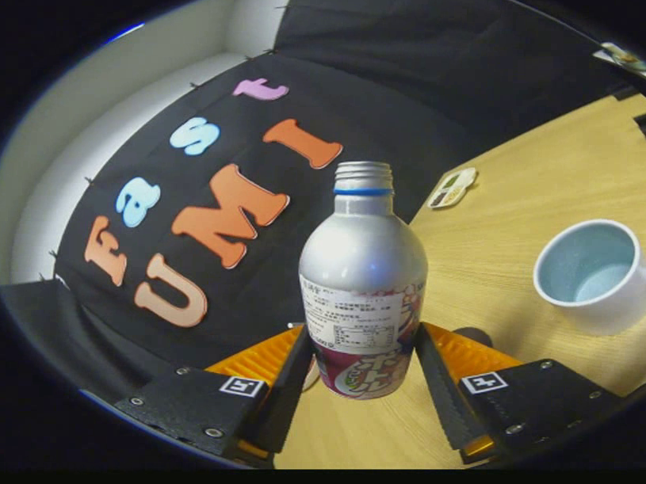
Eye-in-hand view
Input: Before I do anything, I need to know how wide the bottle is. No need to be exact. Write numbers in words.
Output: Two inches.
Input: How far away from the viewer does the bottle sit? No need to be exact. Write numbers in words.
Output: Four inches.
